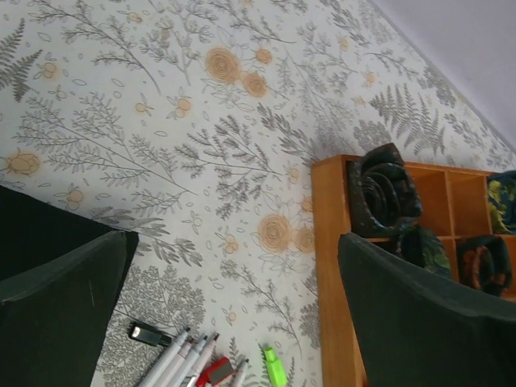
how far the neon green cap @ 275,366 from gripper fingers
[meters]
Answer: 0.233 m
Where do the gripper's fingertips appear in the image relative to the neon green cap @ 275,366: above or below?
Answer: above
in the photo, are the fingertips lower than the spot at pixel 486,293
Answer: no
